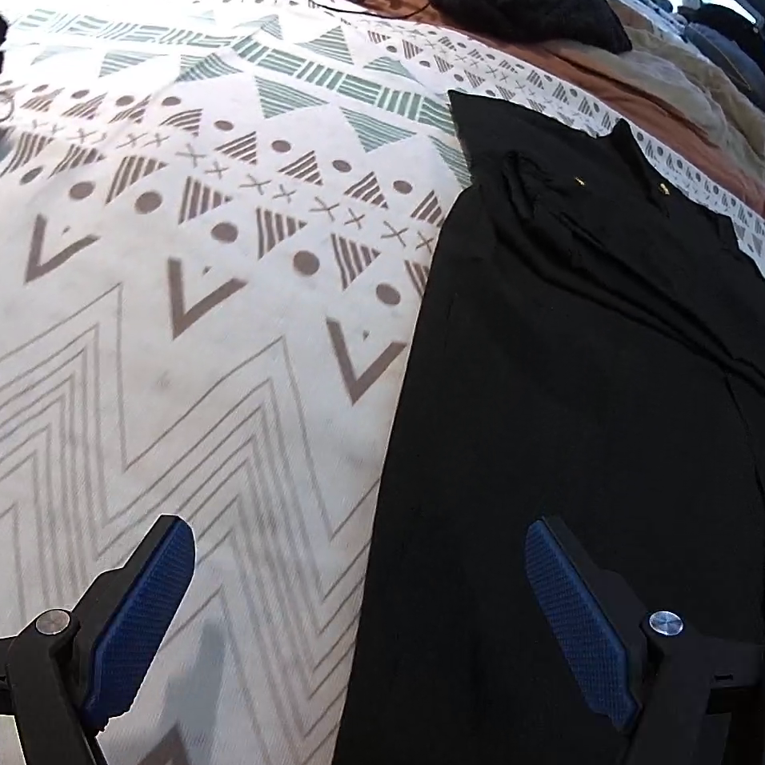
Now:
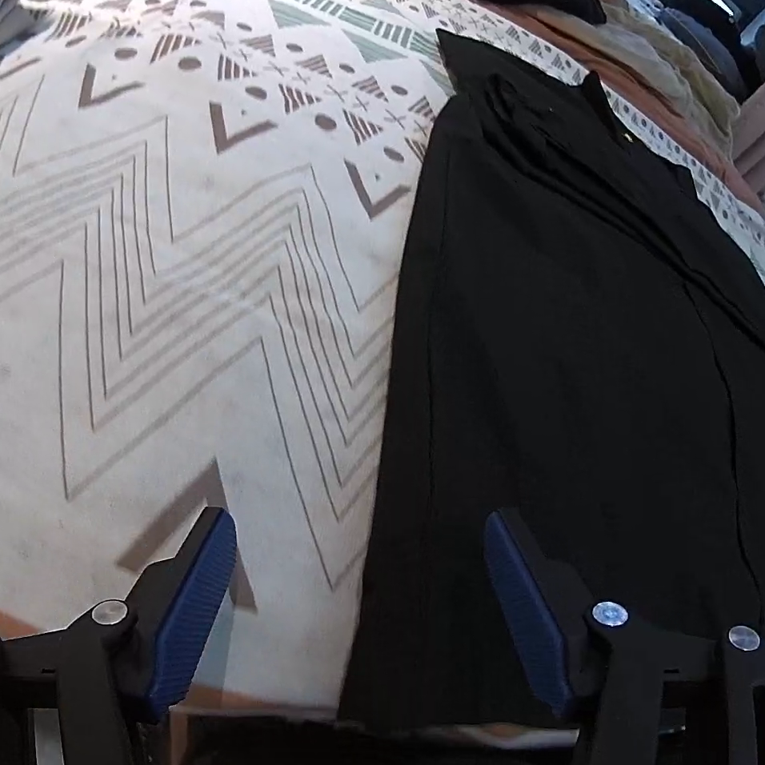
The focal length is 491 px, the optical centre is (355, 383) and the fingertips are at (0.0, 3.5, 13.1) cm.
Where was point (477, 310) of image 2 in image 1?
[469, 520]
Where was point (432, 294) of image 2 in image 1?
[415, 503]
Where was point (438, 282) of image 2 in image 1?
[425, 484]
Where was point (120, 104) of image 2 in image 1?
[71, 271]
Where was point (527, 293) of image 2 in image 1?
[536, 475]
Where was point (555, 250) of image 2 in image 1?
[577, 395]
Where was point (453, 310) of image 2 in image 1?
[440, 528]
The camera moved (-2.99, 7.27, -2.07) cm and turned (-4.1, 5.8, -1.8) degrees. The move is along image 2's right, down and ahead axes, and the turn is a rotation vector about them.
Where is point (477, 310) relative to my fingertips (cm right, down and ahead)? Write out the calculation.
Match in image 1: (469, 520)
Lens distortion: small
With the camera's turn undone = (469, 520) rotated by (4.1, -5.8, 1.8) degrees = (413, 483)
Parallax in y = 483 - 310 = 173 px
Pixels from centre = 483 - 383 = 100 px
Depth = (focal length * move down - pixels from centre * move ahead) / parallax = (491 * 7.27 - 100 * (-2.07)) / 173 = (3569.57 - (-207)) / 173 = 3776.57 / 173 = 21.8 cm
Right of the camera ~ 5.6 cm
Down from the camera ~ -3.4 cm
From the fingertips = (right, down, depth) - fingertips = (5.6, -3.4, 21.8) - (0.0, 3.5, 13.1) = (5.6, -6.9, 8.7) cm
Between the fingers? no
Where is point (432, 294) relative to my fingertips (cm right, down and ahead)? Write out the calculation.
Match in image 1: (415, 503)
Lens distortion: small
With the camera's turn undone = (415, 503) rotated by (4.1, -5.8, 1.8) degrees = (361, 467)
Parallax in y = 467 - 294 = 173 px
Pixels from centre = 467 - 383 = 84 px
Depth = (focal length * move down - pixels from centre * move ahead) / parallax = (491 * 7.27 - 84 * (-2.07)) / 173 = (3569.57 - (-173.88)) / 173 = 3743.45 / 173 = 21.6 cm
Right of the camera = (x - centre x) * depth / focal length = (432 - 355) * 21.6 / 491 = 3.4 cm
Down from the camera = (y - centre y) * depth / focal length = (294 - 383) * 21.6 / 491 = -3.9 cm
From the fingertips = (right, down, depth) - fingertips = (3.4, -3.9, 21.6) - (0.0, 3.5, 13.1) = (3.4, -7.4, 8.5) cm
Between the fingers? no
